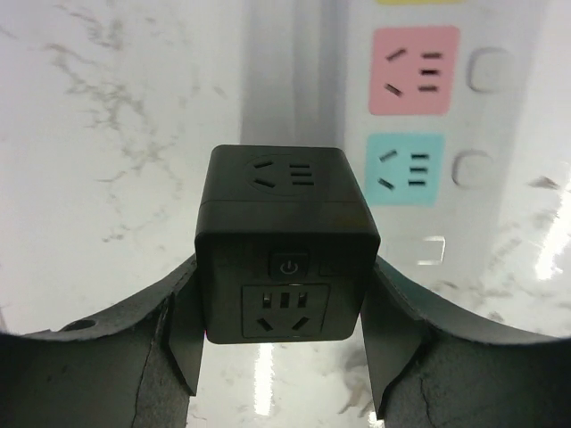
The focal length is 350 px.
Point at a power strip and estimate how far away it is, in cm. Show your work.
Location: (437, 70)
Endpoints: (344, 131), (512, 146)
Apparent span = √((512 - 344)² + (146 - 131)²) = 169 px
Physical span ≈ 8.8 cm
Distance from the camera = focal length · physical span / apparent span = 350 · 8.8 / 169 = 18.2 cm
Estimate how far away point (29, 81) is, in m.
0.187
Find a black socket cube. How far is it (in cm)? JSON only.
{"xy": [286, 241], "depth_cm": 10.5}
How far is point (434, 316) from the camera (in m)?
0.081
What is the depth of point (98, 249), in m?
0.227
